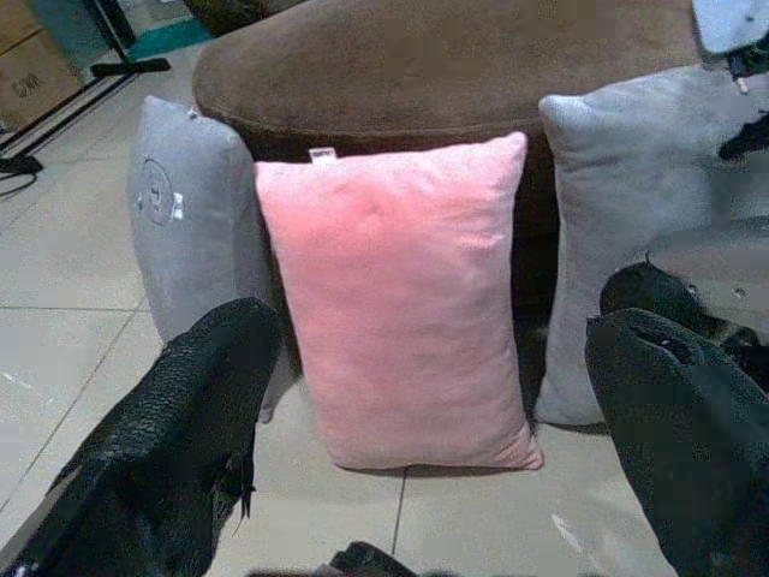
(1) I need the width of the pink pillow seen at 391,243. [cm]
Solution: 23.7cm
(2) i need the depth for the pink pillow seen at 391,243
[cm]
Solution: 46.3cm
